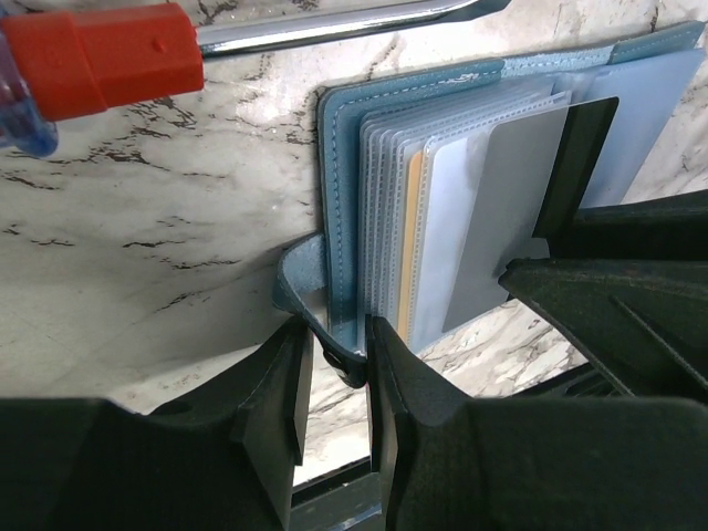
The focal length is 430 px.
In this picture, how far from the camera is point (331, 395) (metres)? 0.193
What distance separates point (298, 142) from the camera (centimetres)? 10.8
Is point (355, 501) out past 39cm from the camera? No.
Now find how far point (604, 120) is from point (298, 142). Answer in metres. 0.101
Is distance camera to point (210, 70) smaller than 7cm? No.
